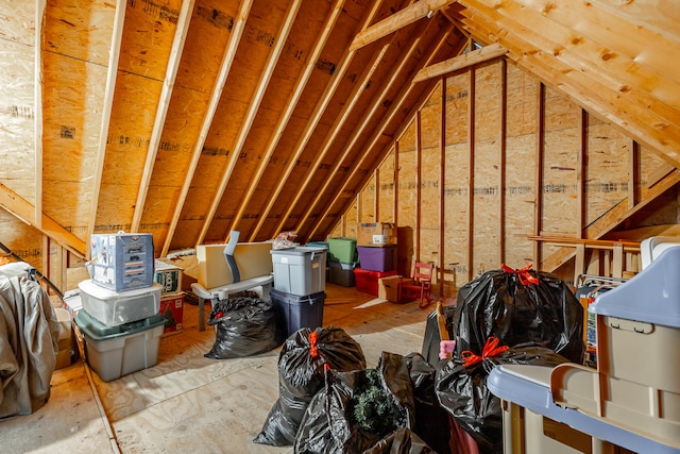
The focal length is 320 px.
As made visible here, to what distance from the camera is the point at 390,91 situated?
14.0 feet

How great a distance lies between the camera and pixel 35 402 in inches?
79.0

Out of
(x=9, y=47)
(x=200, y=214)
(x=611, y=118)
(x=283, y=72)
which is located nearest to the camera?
(x=9, y=47)

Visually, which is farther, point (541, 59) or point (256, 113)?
point (256, 113)

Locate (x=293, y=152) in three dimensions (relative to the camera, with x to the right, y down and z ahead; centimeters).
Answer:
(-60, -97, 420)

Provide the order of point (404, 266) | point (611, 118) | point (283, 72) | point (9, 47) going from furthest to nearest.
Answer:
point (404, 266), point (283, 72), point (611, 118), point (9, 47)

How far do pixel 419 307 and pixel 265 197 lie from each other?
2.59 metres

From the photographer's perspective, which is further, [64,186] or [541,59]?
[64,186]

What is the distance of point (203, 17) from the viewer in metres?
2.68

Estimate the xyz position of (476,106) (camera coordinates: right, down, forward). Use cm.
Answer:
(177, -155, 419)

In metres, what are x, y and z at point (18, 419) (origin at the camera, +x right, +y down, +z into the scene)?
(-1.90, 1.13, 1.91)

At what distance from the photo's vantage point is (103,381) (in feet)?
7.70

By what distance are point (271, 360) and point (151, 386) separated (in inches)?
34.0

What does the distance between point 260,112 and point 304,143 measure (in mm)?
662

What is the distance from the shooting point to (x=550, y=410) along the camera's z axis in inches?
29.8

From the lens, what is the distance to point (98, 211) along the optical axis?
3.46 m

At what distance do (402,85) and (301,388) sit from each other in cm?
405

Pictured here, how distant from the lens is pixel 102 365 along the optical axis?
91.6 inches

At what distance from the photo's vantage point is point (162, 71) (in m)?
2.83

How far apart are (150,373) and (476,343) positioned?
2.36 meters

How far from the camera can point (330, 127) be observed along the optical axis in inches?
166

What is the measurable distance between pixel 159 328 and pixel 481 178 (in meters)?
3.92
